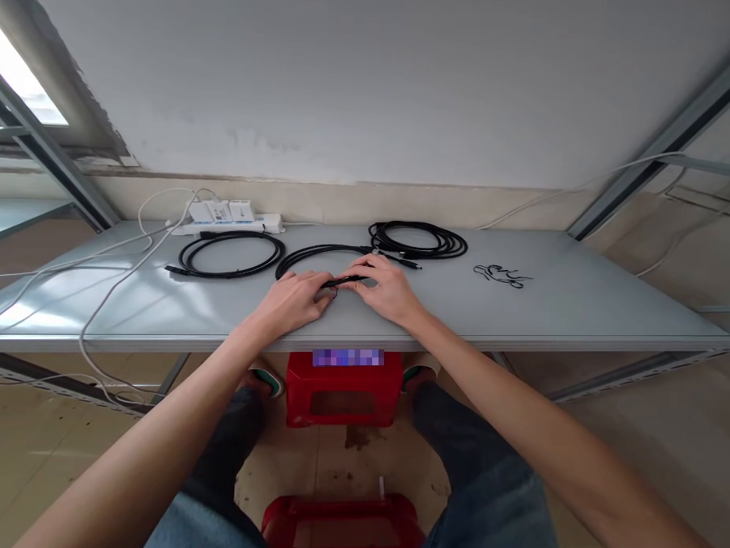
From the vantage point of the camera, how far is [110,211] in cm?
53.3

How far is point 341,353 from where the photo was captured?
59.6cm

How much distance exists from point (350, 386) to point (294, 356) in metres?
0.175

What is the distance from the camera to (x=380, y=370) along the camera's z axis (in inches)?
24.23

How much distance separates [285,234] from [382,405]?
2.164 ft

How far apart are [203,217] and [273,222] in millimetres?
144

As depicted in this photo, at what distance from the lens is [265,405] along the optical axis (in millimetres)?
810

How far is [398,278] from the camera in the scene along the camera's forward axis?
32.7 cm

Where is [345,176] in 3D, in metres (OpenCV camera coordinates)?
(-0.041, -0.267, 0.518)

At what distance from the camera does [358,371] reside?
609 millimetres

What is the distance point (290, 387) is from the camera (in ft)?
1.994

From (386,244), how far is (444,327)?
0.839ft

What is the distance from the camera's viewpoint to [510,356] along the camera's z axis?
1063 millimetres

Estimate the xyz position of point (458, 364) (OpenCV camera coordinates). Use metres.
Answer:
(0.105, 0.137, 0.295)

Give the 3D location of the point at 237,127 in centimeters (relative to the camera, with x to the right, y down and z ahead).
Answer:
(-23.1, -35.2, 43.9)

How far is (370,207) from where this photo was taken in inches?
22.41

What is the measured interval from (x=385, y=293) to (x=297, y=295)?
0.113 m
